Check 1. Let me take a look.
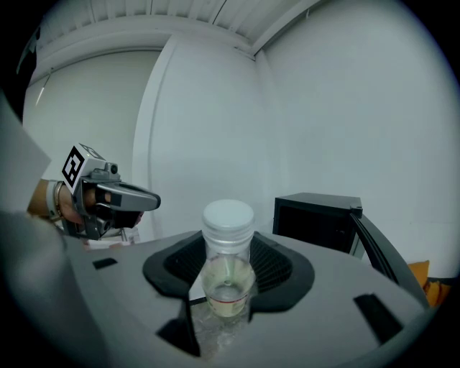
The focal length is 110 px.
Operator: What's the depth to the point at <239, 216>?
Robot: 83 mm
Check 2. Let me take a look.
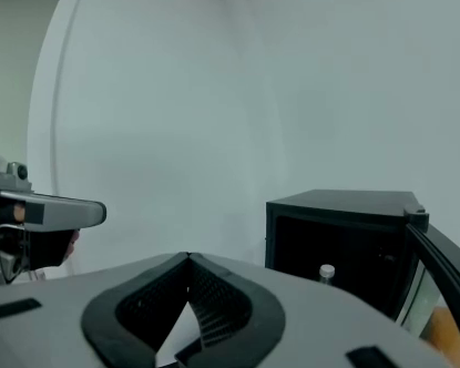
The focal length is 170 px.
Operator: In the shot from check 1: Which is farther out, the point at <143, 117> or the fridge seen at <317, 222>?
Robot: the point at <143, 117>
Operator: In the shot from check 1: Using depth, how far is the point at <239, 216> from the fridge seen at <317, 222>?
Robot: 501 mm
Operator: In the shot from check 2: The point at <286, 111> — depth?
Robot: 782 mm
